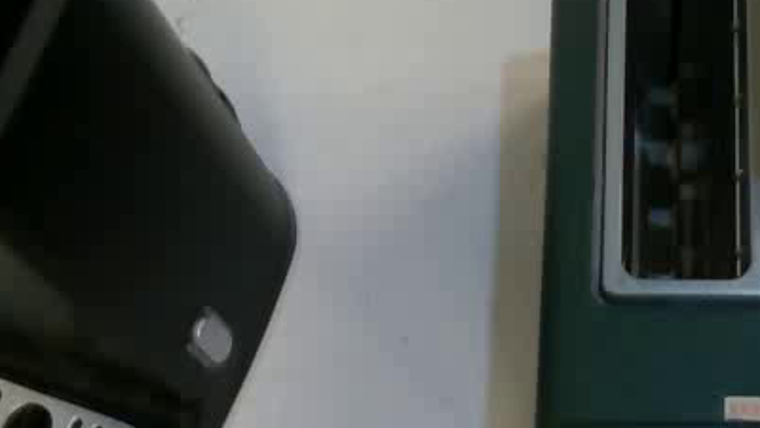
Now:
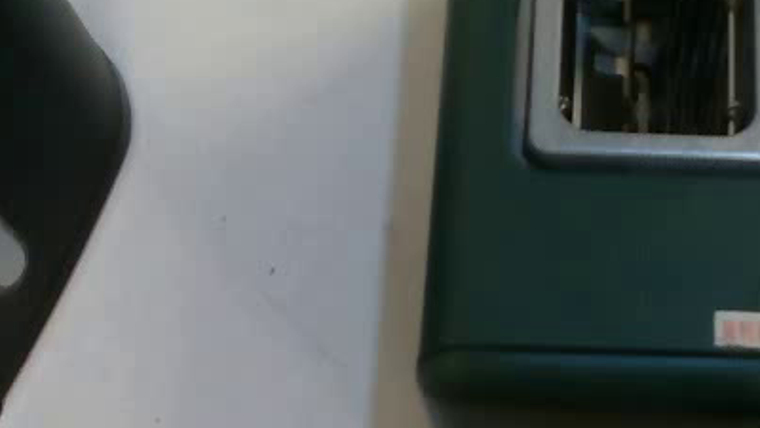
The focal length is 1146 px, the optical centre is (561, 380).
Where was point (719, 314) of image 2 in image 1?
[727, 399]
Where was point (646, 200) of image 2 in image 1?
[680, 323]
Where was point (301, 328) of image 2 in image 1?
[430, 383]
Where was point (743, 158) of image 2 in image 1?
[744, 294]
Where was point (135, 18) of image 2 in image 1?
[295, 143]
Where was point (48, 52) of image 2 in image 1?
[247, 189]
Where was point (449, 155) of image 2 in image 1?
[551, 295]
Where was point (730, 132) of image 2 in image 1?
[737, 273]
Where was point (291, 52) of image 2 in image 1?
[415, 166]
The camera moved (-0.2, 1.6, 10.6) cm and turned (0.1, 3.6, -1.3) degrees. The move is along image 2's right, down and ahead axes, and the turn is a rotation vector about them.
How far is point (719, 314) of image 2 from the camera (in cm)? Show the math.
Match in image 1: (727, 399)
Lens distortion: small
Without the rotation = (727, 399) rotated by (-0.1, -3.6, 1.3) degrees = (654, 404)
Disparity in y = 404 - 314 = 90 px
Pixels from centre = 404 - 380 = 24 px
Depth = (focal length · move down - pixels from centre · move ahead) / disparity = (1146 · 1.6 - 24 · 10.6) / 90 = (1833.6 - 254.4) / 90 = 1579.2 / 90 = 17.5 cm
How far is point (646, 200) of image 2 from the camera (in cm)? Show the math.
Match in image 1: (680, 323)
Lens distortion: small
Without the rotation = (680, 323) rotated by (-0.1, -3.6, 1.3) degrees = (609, 327)
Disparity in y = 327 - 200 = 127 px
Pixels from centre = 327 - 380 = -53 px
Depth = (focal length · move down - pixels from centre · move ahead) / disparity = (1146 · 1.6 - (-53) · 10.6) / 127 = (1833.6 - (-561.8)) / 127 = 2395.4 / 127 = 18.9 cm
